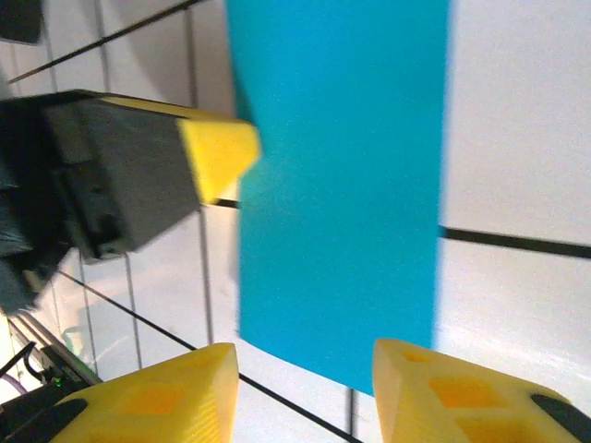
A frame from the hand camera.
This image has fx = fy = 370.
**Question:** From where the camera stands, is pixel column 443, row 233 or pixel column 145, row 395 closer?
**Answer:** Pixel column 145, row 395.

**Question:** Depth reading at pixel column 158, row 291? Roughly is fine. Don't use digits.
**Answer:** Twenty-five centimetres.

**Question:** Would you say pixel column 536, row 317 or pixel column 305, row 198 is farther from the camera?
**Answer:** Pixel column 305, row 198.

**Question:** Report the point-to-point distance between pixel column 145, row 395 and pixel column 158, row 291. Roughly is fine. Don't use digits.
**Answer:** Twenty centimetres.

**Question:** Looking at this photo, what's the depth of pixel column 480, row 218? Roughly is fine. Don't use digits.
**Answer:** Eleven centimetres.

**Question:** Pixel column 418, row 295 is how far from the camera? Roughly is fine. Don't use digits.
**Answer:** Thirteen centimetres.

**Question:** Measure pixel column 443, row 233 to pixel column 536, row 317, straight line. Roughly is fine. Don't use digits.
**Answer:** Four centimetres.

